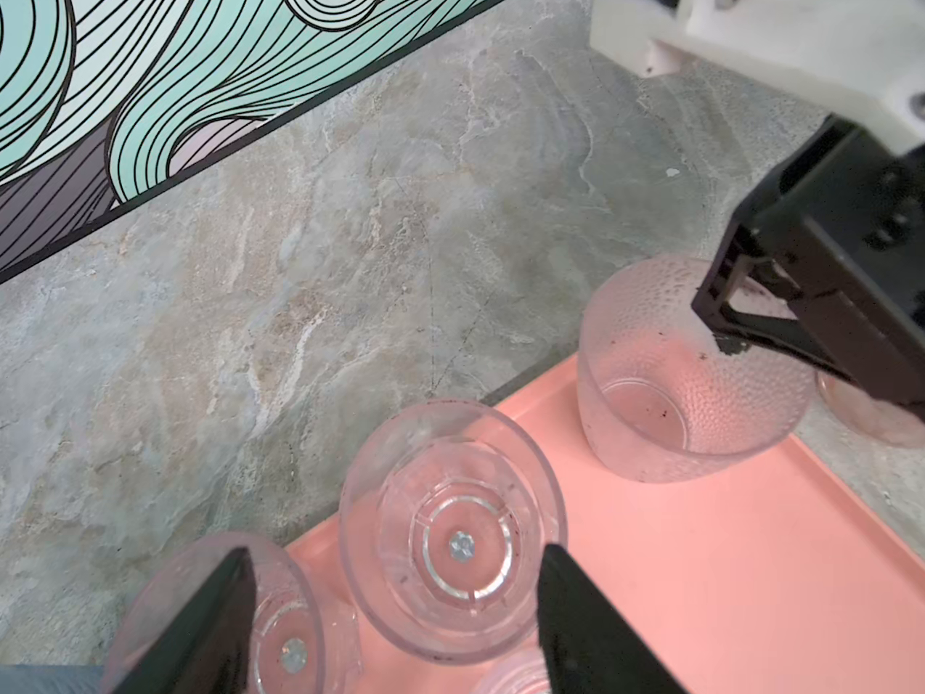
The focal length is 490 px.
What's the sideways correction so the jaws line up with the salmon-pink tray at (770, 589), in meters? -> right by 0.170 m
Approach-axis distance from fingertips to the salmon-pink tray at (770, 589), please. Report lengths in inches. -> about 3.0 in
